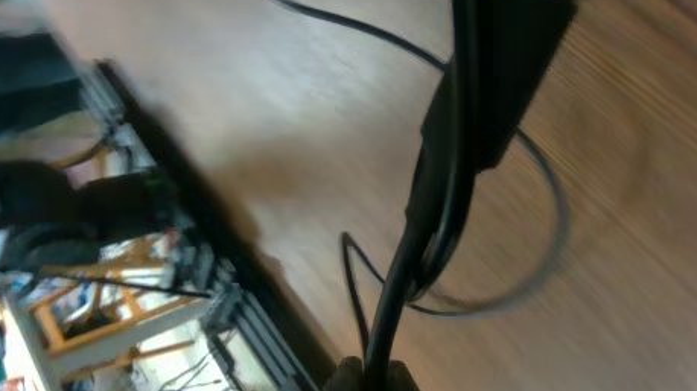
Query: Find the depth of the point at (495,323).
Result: Roughly 27.1 cm.
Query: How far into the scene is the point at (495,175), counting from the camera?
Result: Roughly 25.1 cm.
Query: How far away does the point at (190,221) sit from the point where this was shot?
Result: Roughly 46.4 cm.
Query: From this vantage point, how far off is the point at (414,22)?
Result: Roughly 26.6 cm.
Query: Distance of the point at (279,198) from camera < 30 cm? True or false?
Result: False.
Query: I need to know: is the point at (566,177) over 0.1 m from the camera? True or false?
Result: True.
